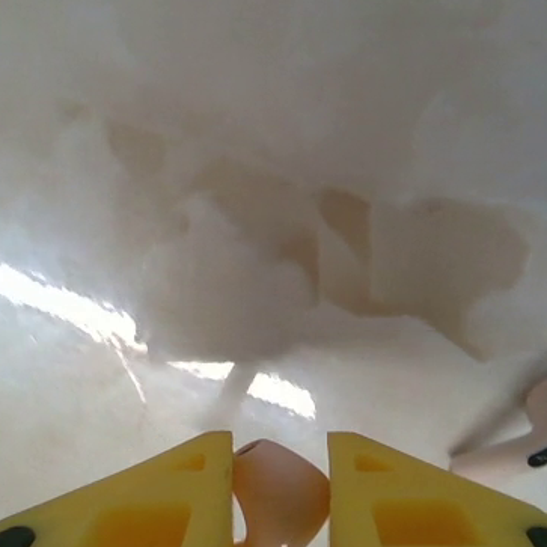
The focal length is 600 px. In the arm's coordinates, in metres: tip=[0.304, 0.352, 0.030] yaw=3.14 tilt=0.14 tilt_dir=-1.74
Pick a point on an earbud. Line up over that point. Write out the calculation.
Earbud: pixel (281, 490)
Where the gripper would land: (283, 463)
Offset right in the image ≈ 0.000 m
Offset up in the image ≈ 0.000 m
Image right, in the arm's axes = (cos(yaw), sin(yaw)) = (cos(3.14), sin(3.14)) = (-1.000, 0.002)
Image up, in the arm's axes = (-sin(yaw), cos(yaw)) = (-0.002, -1.000)
Move = offset right × image right + offset up × image up = 0.000 × (-1.000, 0.002) + 0.000 × (-0.002, -1.000) = (0.000, 0.000) m
Goal = tip + move = (0.304, 0.352) + (0.000, 0.000) = (0.304, 0.352) m
Length of the move = √(0.000² + 0.000²) = 0.000 m
Lined up already (within 0.02 m)? 0.000 < 0.02, so yes
